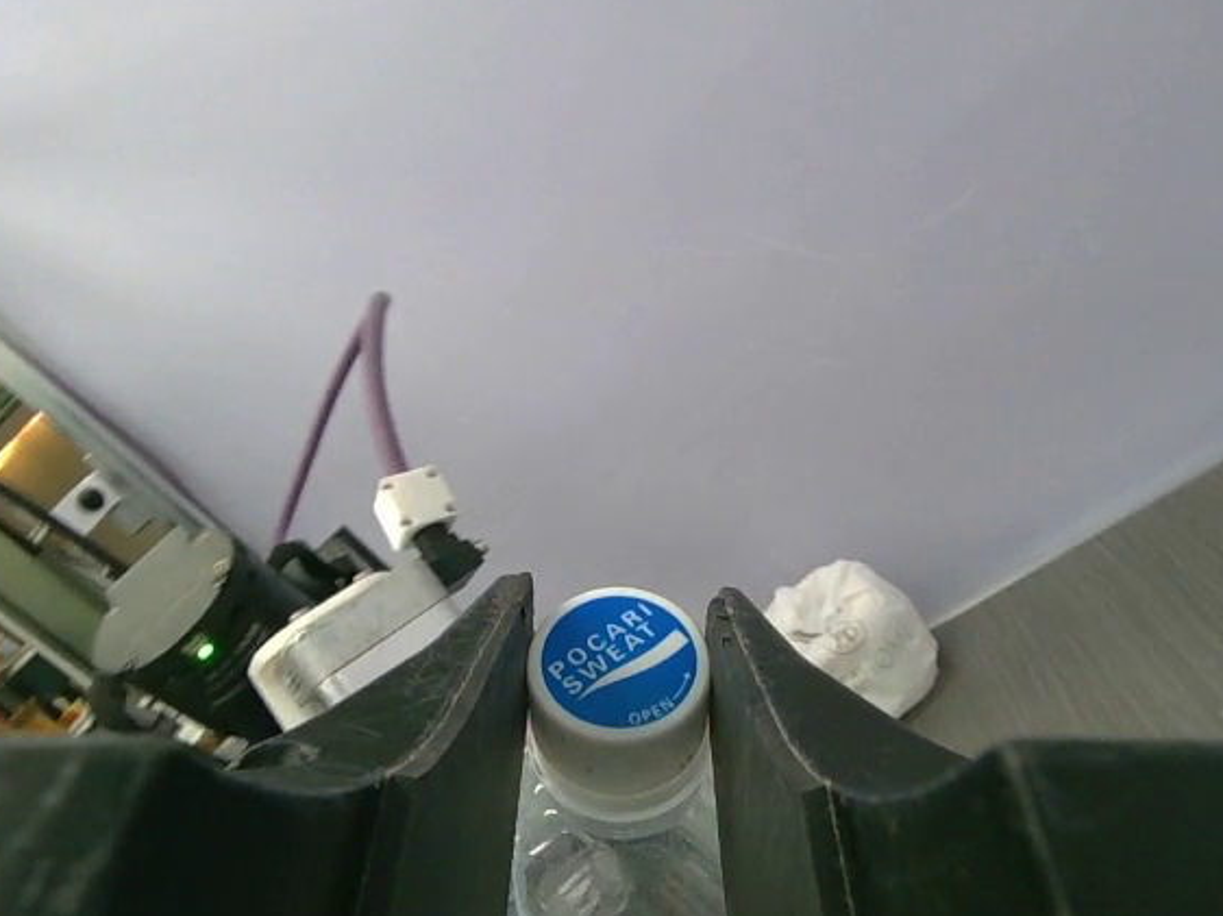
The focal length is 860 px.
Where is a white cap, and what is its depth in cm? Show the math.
Location: (619, 658)
Edge pixels: (618, 588), (618, 817)
Span in pixels = 817 - 588 = 229 px
True span: about 3.7 cm
Depth = focal length * true span / span in pixels = 860 * 3.7 / 229 = 13.9 cm
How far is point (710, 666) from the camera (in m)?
0.134
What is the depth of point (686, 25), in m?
0.631
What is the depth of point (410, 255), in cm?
72.0
